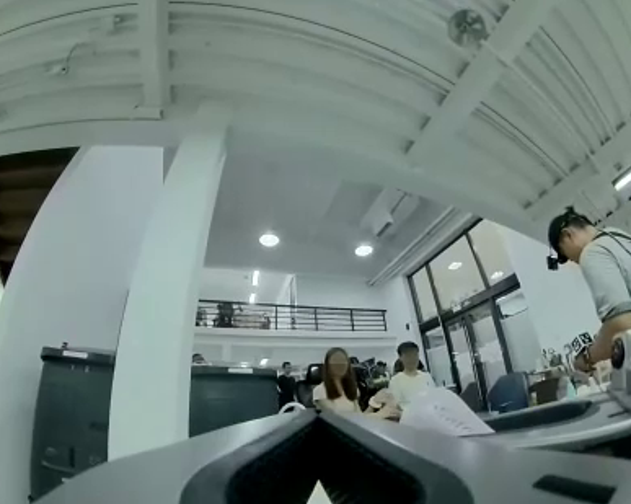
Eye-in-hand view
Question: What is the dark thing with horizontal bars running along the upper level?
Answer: A balcony railing

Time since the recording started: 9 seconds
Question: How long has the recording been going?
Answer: 9 seconds

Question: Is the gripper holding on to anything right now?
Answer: No, it doesn't appear to be holding anything.

Question: The surface at (x=387, y=149) is it farther from camera than the surface at (x=206, y=387)?
Answer: Yes

Question: What's the camera depth reading for the white column at pixel (x=162, y=318)? Give it in m.
Answer: 0.67

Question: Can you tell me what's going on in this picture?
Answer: A wide, distorted view of a white, high-ceilinged indoor space shows two people in light tops near the middle, another person leaning over a work surface on the right, and large dark bins on the left.

Question: The surface at (x=437, y=88) is how far from the camera? Give it in m.
Answer: 1.40

